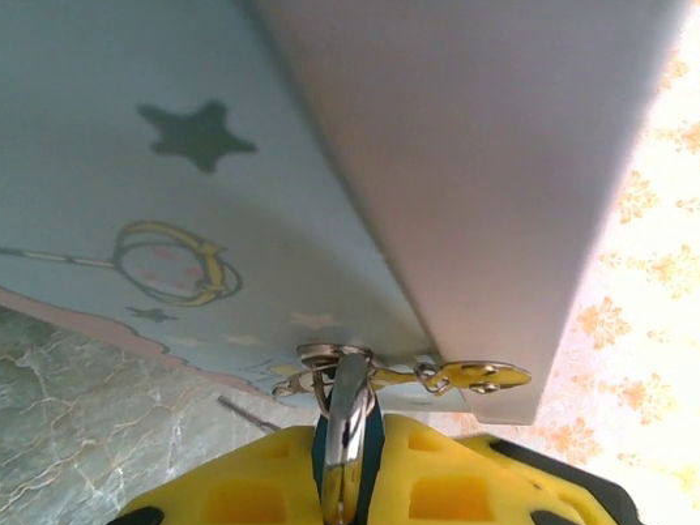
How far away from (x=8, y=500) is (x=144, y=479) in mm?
46

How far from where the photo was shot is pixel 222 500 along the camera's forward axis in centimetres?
6.7

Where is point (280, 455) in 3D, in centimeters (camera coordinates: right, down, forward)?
(-1.1, 2.9, 7.7)

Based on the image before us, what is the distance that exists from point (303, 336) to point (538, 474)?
0.279 feet

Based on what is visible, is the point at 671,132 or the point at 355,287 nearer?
the point at 355,287

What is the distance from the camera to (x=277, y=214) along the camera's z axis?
0.05m

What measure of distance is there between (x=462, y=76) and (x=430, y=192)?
0.037 feet

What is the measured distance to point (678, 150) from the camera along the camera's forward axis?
554 millimetres

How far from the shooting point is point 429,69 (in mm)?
35

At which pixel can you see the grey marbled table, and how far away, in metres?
[31, 404], 0.116 metres

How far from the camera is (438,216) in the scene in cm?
4.7

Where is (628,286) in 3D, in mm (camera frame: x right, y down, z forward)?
(308, 27, 572)

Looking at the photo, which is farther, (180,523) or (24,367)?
(24,367)

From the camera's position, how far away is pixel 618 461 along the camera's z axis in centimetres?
57.5

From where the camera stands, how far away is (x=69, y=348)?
123 millimetres

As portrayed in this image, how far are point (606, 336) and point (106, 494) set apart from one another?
56.4 centimetres

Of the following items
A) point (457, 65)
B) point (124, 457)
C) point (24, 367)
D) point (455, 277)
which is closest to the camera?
point (457, 65)

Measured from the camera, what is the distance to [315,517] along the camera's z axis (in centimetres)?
6.2
